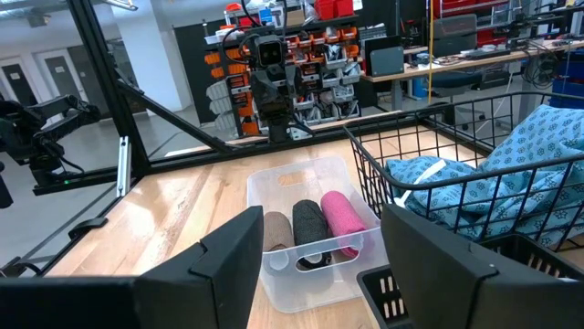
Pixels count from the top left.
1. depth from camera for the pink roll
Its depth is about 13.8 in.
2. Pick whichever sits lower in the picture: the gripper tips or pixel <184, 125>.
The gripper tips are lower in the picture.
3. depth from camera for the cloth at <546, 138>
Its depth is about 12.6 in.
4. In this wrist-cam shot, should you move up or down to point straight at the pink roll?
Head down to aim at the pink roll.
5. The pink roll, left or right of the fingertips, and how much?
Probably 1.9 in right.
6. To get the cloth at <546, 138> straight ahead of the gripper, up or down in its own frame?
It's down.
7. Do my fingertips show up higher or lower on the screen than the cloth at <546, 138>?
In the camera image, the fingertips appear lower than the cloth at <546, 138>.
